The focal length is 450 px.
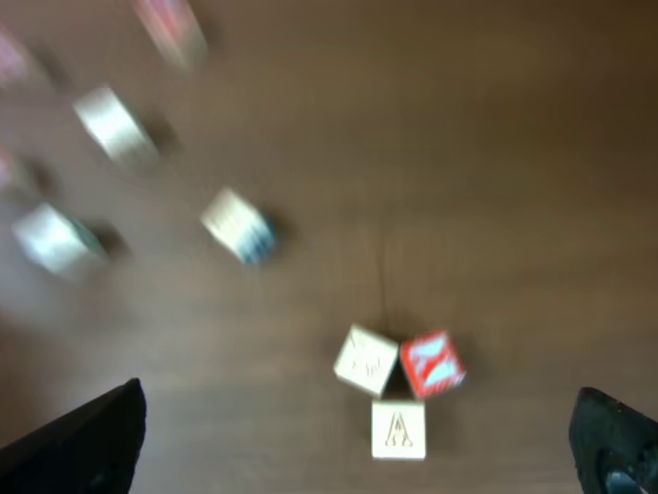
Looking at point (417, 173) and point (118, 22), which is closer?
point (417, 173)

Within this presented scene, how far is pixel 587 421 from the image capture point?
0.09 meters

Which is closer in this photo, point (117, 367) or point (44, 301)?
point (117, 367)

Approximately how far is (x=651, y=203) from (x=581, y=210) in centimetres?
4.8

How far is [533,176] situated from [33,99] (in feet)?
1.34

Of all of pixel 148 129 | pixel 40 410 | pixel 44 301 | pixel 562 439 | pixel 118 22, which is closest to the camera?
pixel 562 439

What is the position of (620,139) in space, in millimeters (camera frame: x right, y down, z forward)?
(212, -78, 307)

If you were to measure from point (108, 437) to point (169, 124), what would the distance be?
319 mm

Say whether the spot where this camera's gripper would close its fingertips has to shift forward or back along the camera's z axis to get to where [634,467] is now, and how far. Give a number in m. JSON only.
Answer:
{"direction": "back", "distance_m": 0.024}

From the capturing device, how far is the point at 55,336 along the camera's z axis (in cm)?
32.6

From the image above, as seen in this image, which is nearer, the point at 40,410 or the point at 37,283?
the point at 40,410

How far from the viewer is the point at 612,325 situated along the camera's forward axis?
0.27 metres

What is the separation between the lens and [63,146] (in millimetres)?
371

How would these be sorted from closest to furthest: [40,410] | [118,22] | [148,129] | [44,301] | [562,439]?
[562,439] → [40,410] → [44,301] → [148,129] → [118,22]

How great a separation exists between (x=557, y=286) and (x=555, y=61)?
0.18 metres

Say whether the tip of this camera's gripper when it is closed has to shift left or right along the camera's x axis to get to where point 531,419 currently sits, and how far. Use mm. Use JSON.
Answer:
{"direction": "right", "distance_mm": 119}

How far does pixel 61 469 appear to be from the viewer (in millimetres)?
72

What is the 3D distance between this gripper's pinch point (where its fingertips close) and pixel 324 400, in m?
0.20

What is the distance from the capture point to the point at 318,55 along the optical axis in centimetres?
36.2

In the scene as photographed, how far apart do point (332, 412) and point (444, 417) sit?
7.1cm

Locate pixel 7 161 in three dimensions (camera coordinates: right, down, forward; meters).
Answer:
(-0.240, -0.064, 0.346)

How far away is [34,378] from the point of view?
31.9cm

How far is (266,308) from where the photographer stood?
31.0 cm

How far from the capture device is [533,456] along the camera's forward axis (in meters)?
0.26

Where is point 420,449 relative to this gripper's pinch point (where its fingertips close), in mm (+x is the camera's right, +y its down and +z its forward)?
(45, 79, 151)

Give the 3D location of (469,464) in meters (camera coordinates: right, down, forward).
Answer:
(0.086, 0.132, 0.265)

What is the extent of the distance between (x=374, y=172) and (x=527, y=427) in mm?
198
